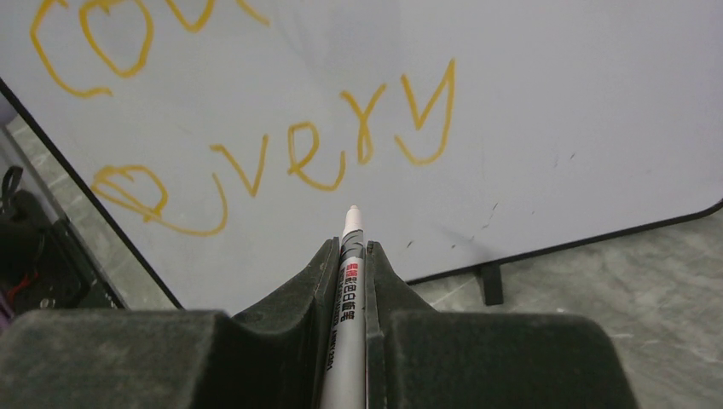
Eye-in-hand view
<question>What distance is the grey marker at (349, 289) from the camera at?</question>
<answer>The scene depth at the grey marker at (349, 289) is 113 mm.</answer>
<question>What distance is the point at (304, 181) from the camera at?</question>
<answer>The scene depth at the point at (304, 181) is 243 mm.</answer>
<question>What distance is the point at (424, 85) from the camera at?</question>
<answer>The scene depth at the point at (424, 85) is 209 mm.</answer>
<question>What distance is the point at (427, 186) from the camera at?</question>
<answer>The scene depth at the point at (427, 186) is 242 mm.</answer>
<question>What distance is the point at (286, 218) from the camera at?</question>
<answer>The scene depth at the point at (286, 218) is 258 mm.</answer>
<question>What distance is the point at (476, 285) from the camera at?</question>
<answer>The scene depth at the point at (476, 285) is 293 mm.</answer>
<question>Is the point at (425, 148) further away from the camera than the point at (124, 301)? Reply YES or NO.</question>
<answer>NO</answer>
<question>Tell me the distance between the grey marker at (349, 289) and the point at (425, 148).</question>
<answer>In the real scene, the grey marker at (349, 289) and the point at (425, 148) are separated by 137 mm, point to point.</answer>
